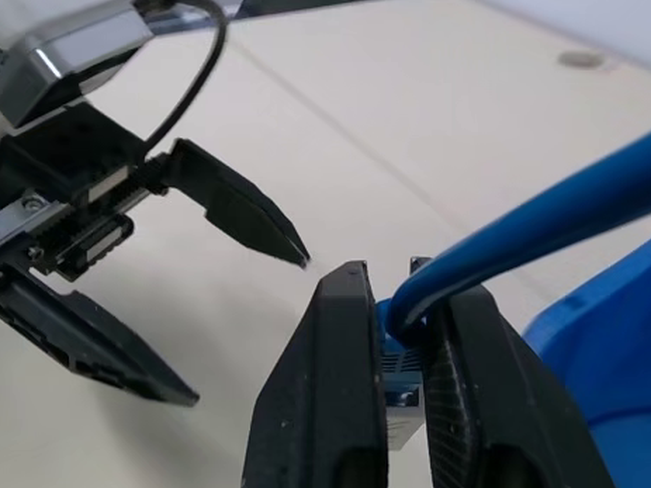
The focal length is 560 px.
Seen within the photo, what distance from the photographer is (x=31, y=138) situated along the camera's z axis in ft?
0.64

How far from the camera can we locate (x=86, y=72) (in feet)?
0.51

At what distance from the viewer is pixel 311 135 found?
1.569ft

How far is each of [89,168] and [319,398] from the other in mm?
166

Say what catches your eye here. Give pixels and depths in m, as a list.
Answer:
- white coupler (402, 387): 0.086 m

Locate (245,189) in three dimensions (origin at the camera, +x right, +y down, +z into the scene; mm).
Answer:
(-32, -22, 223)

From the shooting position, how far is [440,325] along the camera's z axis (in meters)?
0.07

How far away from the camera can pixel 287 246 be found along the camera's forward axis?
0.734ft

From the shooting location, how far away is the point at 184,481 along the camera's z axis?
9.40 inches

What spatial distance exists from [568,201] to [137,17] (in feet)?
0.49

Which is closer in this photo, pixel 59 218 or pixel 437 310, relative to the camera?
pixel 437 310

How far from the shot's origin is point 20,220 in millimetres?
185

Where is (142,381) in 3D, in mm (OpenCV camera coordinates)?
(-52, 39, 160)

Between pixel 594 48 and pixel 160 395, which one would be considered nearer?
pixel 160 395

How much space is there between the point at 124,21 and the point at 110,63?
0.01 m

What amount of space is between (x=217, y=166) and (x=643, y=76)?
1.912 ft

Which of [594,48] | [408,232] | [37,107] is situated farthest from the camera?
[594,48]

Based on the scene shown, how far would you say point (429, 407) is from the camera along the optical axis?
0.08m
